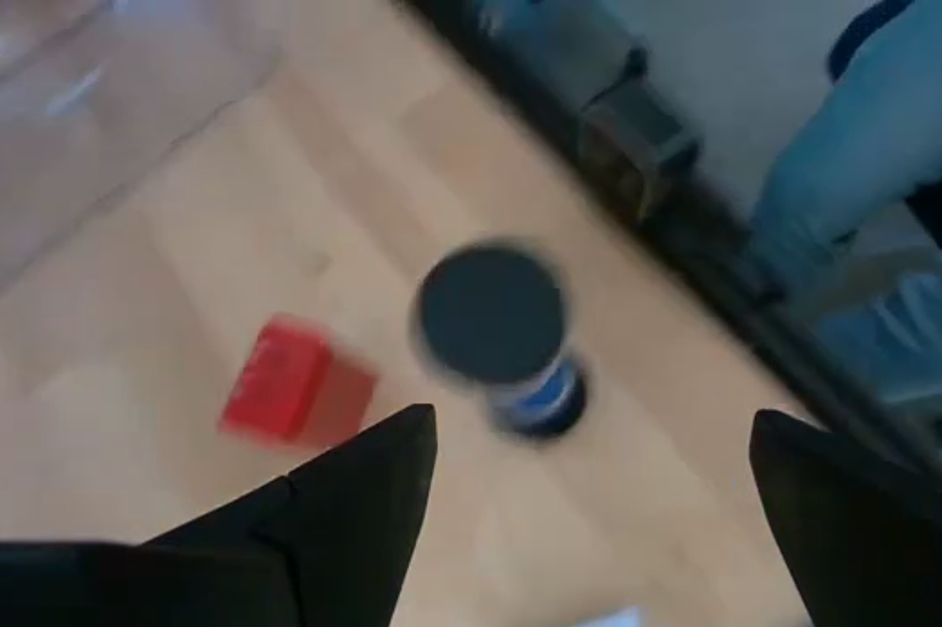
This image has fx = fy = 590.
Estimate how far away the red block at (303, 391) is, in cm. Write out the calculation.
Actual span: about 4.2 cm
Edge pixels: (281, 442), (327, 338)
Span in the image = sqrt((327 - 281)^2 + (442 - 338)^2) = 114 px
Distance = focal length * actual span / span in the image = 590 * 4.2 / 114 = 21.7 cm
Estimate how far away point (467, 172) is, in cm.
30.4
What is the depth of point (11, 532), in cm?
27.2
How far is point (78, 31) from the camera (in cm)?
38.6
